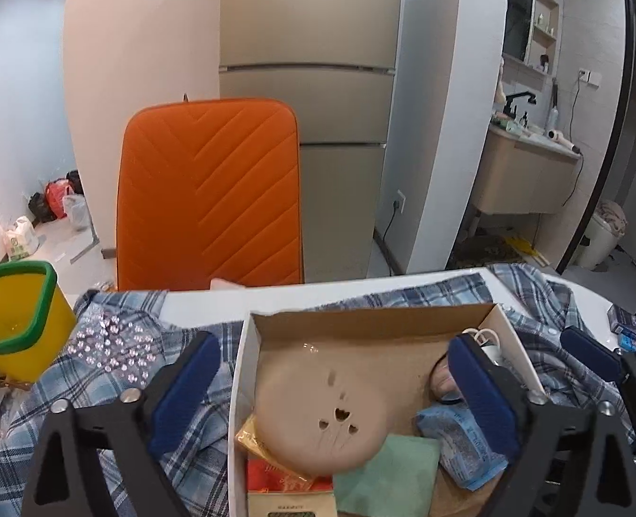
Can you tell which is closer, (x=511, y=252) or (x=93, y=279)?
(x=93, y=279)

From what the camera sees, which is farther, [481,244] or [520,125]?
[481,244]

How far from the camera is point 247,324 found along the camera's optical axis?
220 millimetres

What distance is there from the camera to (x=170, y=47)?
891mm

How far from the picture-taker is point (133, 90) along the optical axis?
965 millimetres

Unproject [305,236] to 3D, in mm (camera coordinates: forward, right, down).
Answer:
(1039, -45, -77)

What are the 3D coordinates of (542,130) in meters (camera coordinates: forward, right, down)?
(1.310, 1.420, -0.812)

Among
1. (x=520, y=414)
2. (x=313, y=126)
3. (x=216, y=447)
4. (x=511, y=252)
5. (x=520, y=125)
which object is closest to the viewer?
(x=520, y=414)

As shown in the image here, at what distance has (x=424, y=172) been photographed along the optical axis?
3.596 feet

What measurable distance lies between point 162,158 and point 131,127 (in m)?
0.102

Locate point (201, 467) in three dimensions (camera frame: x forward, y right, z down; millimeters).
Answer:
(163, -89, 156)

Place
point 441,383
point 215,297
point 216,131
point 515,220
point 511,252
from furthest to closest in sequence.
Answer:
point 515,220
point 511,252
point 216,131
point 215,297
point 441,383

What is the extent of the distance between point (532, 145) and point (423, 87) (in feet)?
1.907

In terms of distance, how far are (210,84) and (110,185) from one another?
0.749 metres

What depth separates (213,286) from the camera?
1.608 feet

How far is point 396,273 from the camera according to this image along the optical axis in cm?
145.3

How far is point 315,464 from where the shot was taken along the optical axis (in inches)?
4.53

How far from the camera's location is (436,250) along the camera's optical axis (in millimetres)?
1315

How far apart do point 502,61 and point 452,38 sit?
0.914 ft

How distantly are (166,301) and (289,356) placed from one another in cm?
15.9

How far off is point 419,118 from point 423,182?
0.905 feet

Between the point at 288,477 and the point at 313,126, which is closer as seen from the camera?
the point at 288,477

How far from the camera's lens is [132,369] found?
0.679ft
